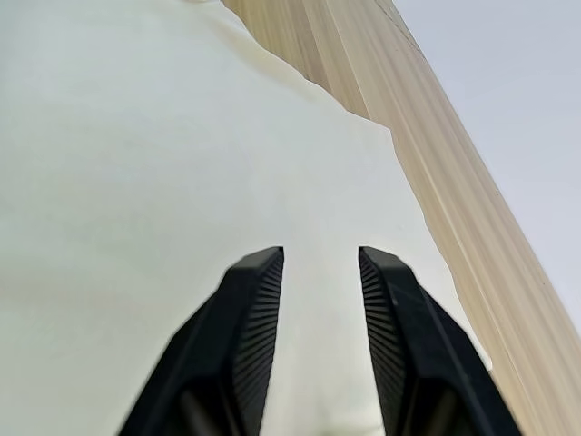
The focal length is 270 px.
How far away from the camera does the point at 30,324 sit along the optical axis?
0.096 meters

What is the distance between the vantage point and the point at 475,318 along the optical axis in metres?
0.339

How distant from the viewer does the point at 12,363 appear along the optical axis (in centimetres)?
8.9

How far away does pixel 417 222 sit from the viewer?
13.95 inches

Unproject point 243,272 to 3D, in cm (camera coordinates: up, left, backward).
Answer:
(-1.0, 1.4, -7.3)

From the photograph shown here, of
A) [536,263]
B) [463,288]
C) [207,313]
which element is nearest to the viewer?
[207,313]

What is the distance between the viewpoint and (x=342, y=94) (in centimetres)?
38.8

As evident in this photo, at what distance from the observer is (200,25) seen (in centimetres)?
24.0

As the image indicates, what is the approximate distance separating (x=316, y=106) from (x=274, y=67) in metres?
0.060

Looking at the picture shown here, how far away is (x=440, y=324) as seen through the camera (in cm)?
6.2

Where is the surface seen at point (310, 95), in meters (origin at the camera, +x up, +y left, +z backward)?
(0.162, -0.015, -0.322)

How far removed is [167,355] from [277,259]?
4.0 centimetres

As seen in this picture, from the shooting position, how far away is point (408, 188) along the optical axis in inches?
15.42

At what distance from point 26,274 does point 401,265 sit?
131mm

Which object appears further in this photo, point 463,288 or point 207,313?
point 463,288

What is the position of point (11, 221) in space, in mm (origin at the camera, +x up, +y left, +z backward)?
(5, 110, -104)

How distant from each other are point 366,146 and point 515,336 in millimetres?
353

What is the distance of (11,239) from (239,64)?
8.82 inches

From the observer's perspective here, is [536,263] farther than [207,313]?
Yes

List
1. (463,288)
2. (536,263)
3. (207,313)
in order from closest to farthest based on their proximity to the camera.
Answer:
1. (207,313)
2. (463,288)
3. (536,263)

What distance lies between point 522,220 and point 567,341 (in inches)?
10.08

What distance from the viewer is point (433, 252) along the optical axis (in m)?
0.346
